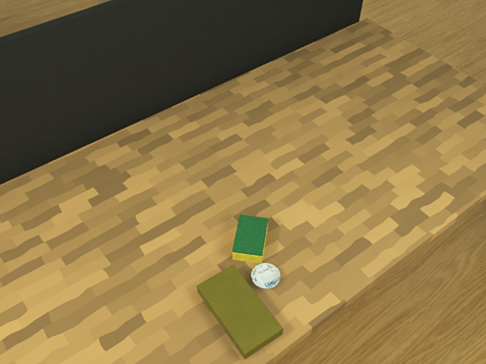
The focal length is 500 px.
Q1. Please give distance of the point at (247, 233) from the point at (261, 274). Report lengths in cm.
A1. 8.7

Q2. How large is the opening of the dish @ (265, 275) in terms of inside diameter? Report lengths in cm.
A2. 5.4

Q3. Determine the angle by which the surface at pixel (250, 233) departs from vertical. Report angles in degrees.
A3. 90

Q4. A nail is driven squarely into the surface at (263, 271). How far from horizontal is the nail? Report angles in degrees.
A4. 88

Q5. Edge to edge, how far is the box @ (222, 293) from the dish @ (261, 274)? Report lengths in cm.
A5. 1.5

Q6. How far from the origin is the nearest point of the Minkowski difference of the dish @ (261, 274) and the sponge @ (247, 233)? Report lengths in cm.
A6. 0.6

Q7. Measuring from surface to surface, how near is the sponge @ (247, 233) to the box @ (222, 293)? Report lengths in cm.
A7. 2.5

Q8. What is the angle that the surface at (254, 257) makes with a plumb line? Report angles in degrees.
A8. 2

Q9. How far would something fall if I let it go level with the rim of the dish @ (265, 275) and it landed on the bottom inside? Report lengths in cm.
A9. 0.9

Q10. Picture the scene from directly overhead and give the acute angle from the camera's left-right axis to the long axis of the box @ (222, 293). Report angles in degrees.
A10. 56

